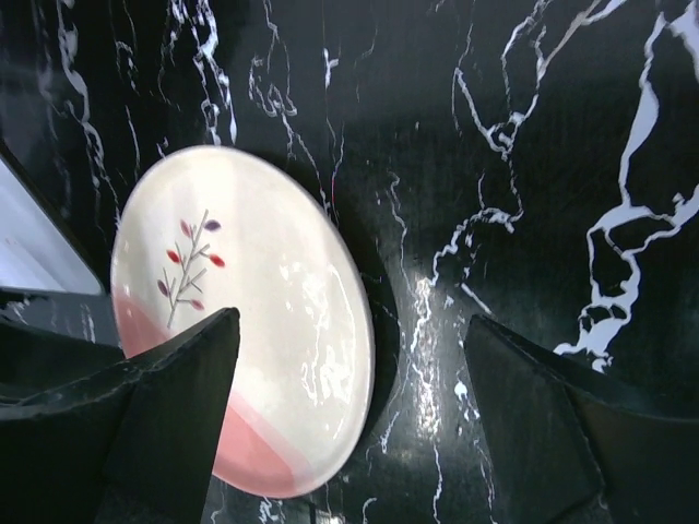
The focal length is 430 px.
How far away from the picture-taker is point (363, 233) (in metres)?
0.208

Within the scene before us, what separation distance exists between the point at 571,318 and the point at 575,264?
0.84 inches

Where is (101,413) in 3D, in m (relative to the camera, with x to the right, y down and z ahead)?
(-0.042, 0.024, 0.070)

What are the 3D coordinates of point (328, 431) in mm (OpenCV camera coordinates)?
(-14, 88, 228)

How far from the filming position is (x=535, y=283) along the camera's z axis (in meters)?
0.172

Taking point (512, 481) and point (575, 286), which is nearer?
point (512, 481)

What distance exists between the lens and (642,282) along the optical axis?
15.3 centimetres

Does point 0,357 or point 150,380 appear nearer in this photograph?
point 150,380

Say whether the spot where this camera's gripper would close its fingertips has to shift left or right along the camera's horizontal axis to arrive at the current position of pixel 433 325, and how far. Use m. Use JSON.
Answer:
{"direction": "right", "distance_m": 0.038}

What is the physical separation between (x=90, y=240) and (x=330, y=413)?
0.242 m

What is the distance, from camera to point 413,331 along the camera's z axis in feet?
0.668

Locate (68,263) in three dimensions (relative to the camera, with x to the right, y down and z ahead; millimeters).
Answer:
(-203, -2, 300)

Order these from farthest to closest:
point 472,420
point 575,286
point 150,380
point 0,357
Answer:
point 0,357 > point 472,420 > point 575,286 > point 150,380

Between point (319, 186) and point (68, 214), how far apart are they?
0.247 metres

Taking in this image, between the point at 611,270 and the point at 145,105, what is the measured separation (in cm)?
27.6

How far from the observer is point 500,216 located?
17.4cm

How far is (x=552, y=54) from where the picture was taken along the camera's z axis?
0.155 meters

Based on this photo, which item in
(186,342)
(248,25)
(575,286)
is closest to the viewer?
(186,342)

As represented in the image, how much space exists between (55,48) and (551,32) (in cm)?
33.9

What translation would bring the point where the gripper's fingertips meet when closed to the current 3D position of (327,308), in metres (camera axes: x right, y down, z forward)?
(-0.012, 0.002, 0.066)

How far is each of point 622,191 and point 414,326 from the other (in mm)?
101

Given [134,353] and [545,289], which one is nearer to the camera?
[545,289]

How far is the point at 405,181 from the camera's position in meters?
0.192

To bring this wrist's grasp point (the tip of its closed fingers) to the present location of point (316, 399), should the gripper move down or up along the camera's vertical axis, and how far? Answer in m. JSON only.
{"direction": "down", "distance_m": 0.052}

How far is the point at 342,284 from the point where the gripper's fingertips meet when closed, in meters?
0.057

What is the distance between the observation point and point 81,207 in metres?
0.331

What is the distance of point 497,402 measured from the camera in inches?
4.53
